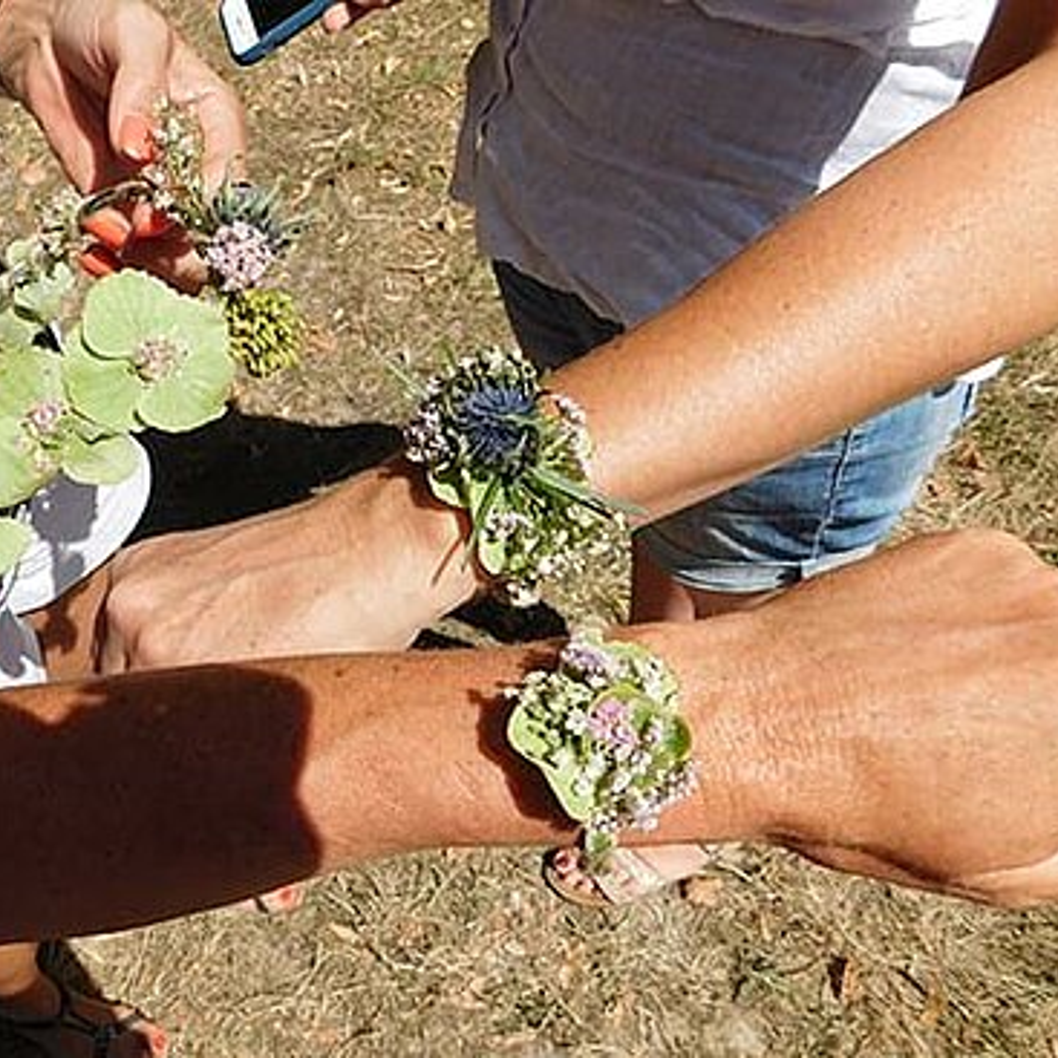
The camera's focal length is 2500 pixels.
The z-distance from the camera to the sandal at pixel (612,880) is 1.8 m.
